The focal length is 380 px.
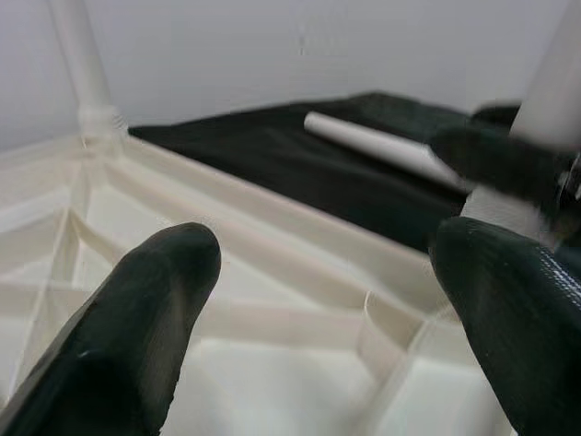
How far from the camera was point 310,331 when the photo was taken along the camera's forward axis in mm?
182

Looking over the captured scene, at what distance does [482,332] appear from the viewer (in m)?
0.077

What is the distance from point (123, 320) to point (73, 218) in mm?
255

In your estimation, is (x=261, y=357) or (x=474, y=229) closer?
(x=474, y=229)

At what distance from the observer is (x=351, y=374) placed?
168mm

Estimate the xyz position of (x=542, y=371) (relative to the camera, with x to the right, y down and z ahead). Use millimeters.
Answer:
(42, 26, 61)

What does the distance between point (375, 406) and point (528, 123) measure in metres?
0.153

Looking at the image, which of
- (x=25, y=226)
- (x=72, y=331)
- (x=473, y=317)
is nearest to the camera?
(x=72, y=331)

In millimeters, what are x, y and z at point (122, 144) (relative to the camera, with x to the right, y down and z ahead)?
(-174, -77, 379)

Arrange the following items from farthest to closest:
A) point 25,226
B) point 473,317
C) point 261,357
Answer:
point 25,226 > point 261,357 > point 473,317

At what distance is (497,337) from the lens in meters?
0.073

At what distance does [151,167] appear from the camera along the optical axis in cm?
36.1

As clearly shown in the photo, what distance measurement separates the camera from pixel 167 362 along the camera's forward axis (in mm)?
68

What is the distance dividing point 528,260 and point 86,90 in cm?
38.8

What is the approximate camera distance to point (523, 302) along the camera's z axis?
6.5 centimetres

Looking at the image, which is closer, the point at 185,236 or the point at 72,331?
the point at 72,331

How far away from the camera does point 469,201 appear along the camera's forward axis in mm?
213

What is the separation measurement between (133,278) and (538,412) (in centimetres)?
7.5

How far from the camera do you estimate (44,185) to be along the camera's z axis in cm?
30.2

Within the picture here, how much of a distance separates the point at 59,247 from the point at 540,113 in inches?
11.36

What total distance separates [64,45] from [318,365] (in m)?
0.355

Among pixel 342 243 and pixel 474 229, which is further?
pixel 342 243

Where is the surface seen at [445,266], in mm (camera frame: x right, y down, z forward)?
(39, 12, 92)
